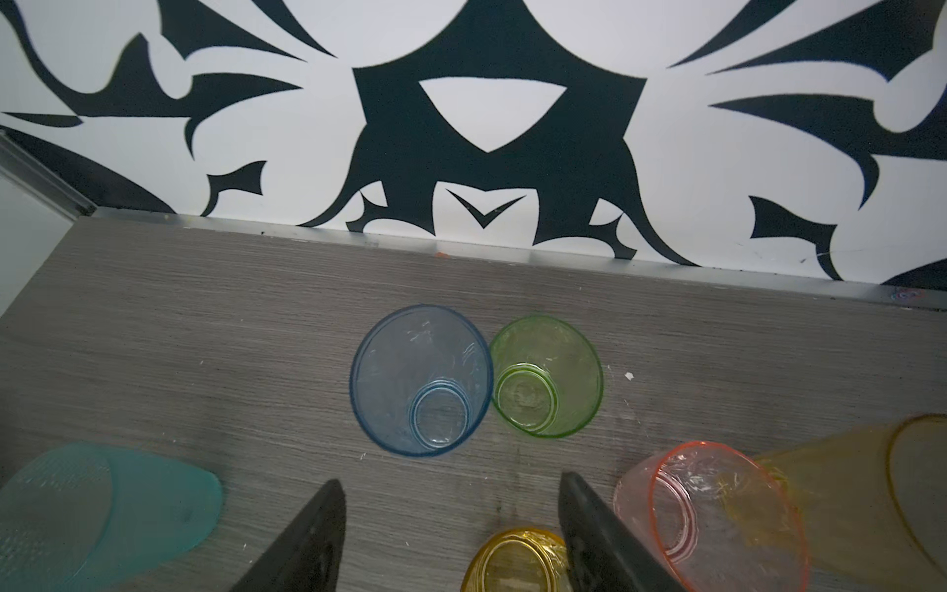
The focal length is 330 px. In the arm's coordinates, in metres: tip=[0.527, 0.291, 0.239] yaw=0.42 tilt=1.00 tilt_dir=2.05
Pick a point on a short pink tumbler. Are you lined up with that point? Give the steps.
Short pink tumbler: pixel (698, 502)
Going straight down, the gripper lands at: (476, 498)
Error right in the image ≈ 0.184 m
Error up in the image ≈ -0.004 m
Image right, in the arm's axes = (cos(yaw), sin(yaw)) = (cos(0.42), sin(0.42)) = (0.913, 0.408)
Image up, in the arm's axes = (-sin(yaw), cos(yaw)) = (-0.408, 0.913)
Move = error right × image right + error up × image up = 0.184 × (0.913, 0.408) + (-0.004) × (-0.408, 0.913) = (0.170, 0.071) m
Target = tip + move = (0.527, 0.291) + (0.170, 0.071) = (0.697, 0.362) m
Length of the move = √(0.170² + 0.071²) = 0.184 m
Lined up (within 0.02 m)? 0.184 ≥ 0.02, so no
